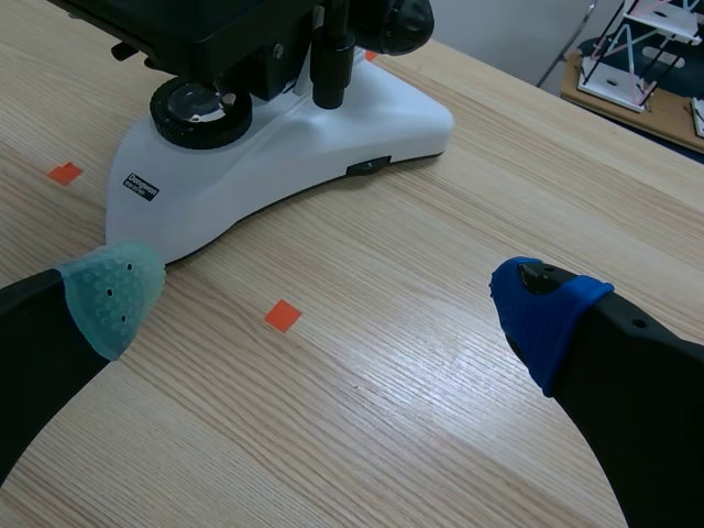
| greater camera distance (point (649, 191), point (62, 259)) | Point (649, 191) |
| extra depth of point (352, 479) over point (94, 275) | 167 mm |
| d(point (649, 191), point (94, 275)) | 483 mm |
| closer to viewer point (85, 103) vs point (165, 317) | Point (165, 317) |
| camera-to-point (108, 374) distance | 266 mm |
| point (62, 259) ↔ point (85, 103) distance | 162 mm |
